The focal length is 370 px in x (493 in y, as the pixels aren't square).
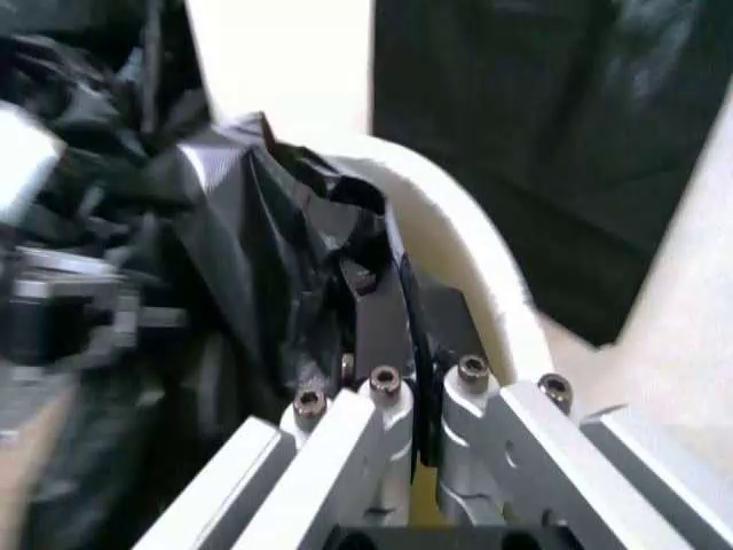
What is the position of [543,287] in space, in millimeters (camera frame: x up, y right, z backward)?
(-8, 203, -409)

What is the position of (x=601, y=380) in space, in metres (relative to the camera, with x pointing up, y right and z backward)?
(-0.095, 0.297, -0.449)

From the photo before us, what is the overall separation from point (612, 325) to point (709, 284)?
8.3 cm

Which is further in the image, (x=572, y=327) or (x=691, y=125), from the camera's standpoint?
(x=572, y=327)

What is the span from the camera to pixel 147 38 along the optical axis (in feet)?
2.42

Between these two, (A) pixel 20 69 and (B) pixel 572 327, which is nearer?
(B) pixel 572 327

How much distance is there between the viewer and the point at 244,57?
618 mm

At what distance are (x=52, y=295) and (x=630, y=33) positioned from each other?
0.40 m

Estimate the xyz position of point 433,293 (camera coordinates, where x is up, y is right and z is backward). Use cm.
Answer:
(-0.4, 2.3, -11.7)

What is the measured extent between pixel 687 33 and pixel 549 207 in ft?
0.46

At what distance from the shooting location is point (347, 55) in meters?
0.49

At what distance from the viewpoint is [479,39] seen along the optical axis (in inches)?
13.65

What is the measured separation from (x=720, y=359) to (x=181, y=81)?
2.915 feet

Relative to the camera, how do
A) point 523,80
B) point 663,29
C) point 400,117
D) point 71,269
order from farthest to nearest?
point 400,117 > point 523,80 > point 663,29 > point 71,269

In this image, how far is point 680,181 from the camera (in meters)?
0.29

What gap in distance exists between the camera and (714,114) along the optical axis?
0.27 meters

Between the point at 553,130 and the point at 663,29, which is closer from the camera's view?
the point at 663,29

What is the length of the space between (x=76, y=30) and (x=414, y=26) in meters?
0.73

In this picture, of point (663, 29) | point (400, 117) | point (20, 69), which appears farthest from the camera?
point (20, 69)

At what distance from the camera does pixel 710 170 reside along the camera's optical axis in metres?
0.31

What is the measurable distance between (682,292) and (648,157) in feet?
0.42

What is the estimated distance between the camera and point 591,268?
1.203 ft

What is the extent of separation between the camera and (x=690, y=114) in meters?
0.27
